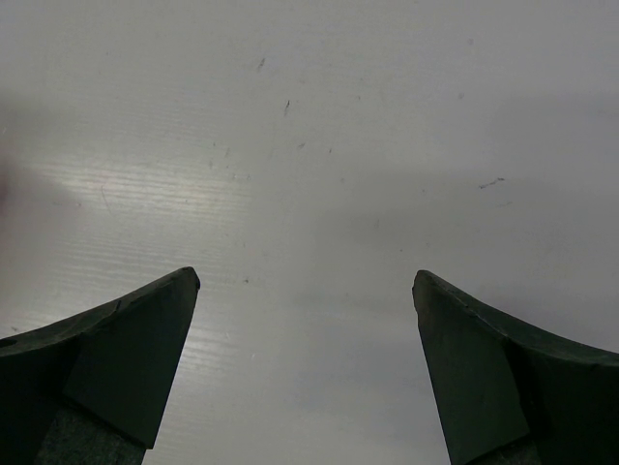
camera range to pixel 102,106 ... 27 cm.
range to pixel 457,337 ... 10 cm.
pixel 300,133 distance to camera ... 26 cm.
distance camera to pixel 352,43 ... 27 cm.
